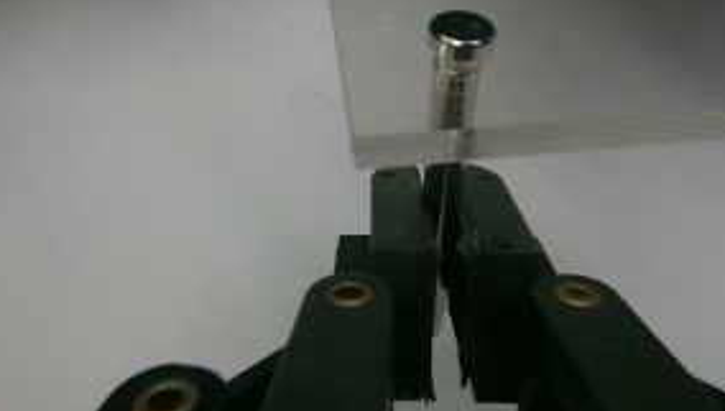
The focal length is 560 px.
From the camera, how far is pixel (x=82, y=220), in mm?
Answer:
143
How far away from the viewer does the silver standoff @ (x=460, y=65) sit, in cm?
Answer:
6.9
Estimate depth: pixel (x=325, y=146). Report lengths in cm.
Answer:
15.2
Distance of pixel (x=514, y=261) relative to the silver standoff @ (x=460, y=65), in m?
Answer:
0.027
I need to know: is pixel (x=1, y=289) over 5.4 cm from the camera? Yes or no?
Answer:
Yes
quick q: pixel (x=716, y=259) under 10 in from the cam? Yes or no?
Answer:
Yes
